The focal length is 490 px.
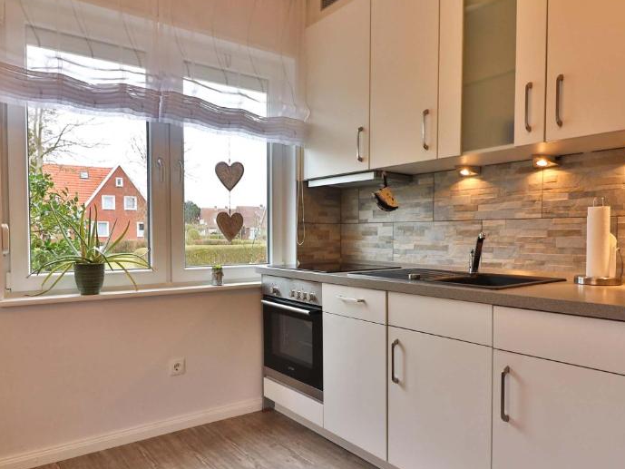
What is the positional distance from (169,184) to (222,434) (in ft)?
4.57

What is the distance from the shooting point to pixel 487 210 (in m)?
2.32

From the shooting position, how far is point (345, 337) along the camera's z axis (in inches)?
89.5

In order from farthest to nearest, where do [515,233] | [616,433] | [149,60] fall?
[149,60] > [515,233] > [616,433]

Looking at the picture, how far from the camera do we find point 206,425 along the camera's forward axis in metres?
2.77

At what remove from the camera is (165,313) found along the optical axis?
268 cm

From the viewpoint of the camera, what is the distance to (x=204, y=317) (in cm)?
280

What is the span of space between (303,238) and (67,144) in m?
1.36

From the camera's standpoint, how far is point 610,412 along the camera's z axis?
1276 mm

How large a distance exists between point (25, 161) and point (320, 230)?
5.31 ft

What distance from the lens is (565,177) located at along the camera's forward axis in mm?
1991

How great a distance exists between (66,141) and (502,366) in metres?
2.22

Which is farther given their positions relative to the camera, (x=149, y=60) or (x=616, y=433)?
(x=149, y=60)

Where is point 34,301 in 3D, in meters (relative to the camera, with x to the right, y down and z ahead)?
(-1.25, 0.31, 2.28)

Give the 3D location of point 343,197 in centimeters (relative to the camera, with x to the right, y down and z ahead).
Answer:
(21, -24, 325)

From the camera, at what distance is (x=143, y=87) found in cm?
252

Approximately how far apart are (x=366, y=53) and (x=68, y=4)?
1420 mm

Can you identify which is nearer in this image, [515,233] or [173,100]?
[515,233]

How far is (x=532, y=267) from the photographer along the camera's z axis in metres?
2.11

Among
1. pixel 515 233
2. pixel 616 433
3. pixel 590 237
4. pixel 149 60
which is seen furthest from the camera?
pixel 149 60

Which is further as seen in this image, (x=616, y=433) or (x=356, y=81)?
(x=356, y=81)

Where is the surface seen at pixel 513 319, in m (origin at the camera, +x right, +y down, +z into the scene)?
(0.66, 0.28, 1.53)

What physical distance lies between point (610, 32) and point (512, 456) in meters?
1.40
